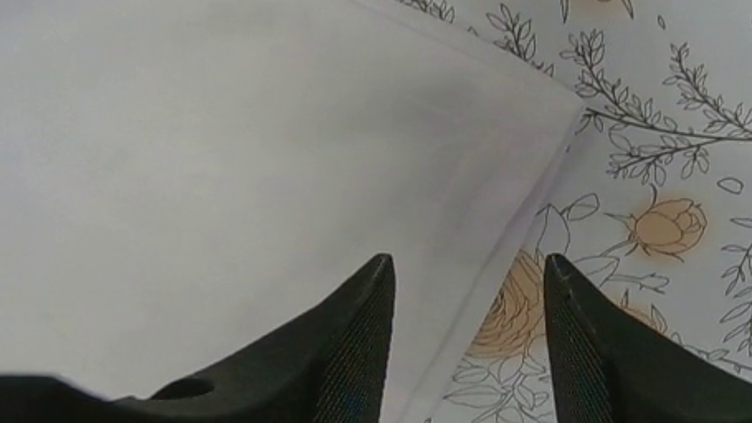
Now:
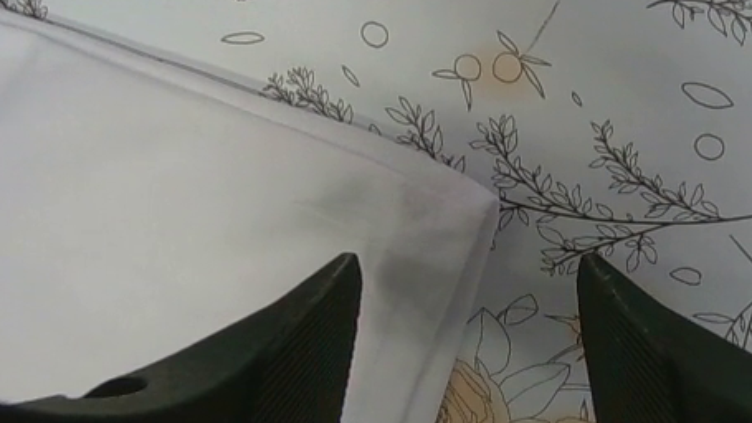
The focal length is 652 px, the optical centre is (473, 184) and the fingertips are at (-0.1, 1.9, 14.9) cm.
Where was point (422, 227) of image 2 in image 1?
[505, 127]
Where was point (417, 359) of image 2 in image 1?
[484, 251]
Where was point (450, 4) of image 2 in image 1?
out of view
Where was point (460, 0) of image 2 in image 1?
out of view
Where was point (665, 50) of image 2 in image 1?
out of view
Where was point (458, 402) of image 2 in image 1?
[514, 288]
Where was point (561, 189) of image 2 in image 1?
[635, 101]
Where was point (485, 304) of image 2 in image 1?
[552, 201]
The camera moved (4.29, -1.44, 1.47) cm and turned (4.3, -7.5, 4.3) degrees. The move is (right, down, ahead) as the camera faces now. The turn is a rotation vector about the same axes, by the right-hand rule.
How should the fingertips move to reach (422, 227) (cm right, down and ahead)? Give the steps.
Match in image 1: (505, 127)
Lens distortion: small
With the camera's turn undone = (505, 127) rotated by (-4.3, 7.5, -4.3) degrees = (589, 170)
Disparity in x = 589 - 422 = 167 px
Pixels from centre = 589 - 473 = 116 px
Depth = (focal length × move right - pixels from centre × move ahead) / disparity = (652 × 4.29 - 116 × 1.47) / 167 = (2797.08 - 170.52) / 167 = 2626.56 / 167 = 15.7 cm
Right of the camera = (x - centre x) × depth / focal length = (422 - 473) × 15.7 / 652 = -1.2 cm
Down from the camera = (y - centre y) × depth / focal length = (227 - 184) × 15.7 / 652 = 1.0 cm
From the fingertips = (right, down, depth) - fingertips = (-1.2, 1.0, 15.7) - (-0.1, 1.9, 14.9) = (-1.1, -0.9, 0.8) cm
Is that point where the fingertips would close? maybe
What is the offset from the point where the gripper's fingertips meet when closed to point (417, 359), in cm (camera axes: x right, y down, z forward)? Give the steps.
Match in image 1: (484, 251)
Lens distortion: small
With the camera's turn undone = (484, 251) rotated by (-4.3, 7.5, -4.3) degrees = (578, 298)
Disparity in x = 578 - 417 = 161 px
Pixels from centre = 578 - 473 = 105 px
Depth = (focal length × move right - pixels from centre × move ahead) / disparity = (652 × 4.29 - 105 × 1.47) / 161 = (2797.08 - 154.35) / 161 = 2642.73 / 161 = 16.4 cm
Right of the camera = (x - centre x) × depth / focal length = (417 - 473) × 16.4 / 652 = -1.4 cm
Down from the camera = (y - centre y) × depth / focal length = (359 - 184) × 16.4 / 652 = 4.4 cm
From the fingertips = (right, down, depth) - fingertips = (-1.4, 4.4, 16.4) - (-0.1, 1.9, 14.9) = (-1.3, 2.5, 1.5) cm
Is that point where the fingertips would close? no
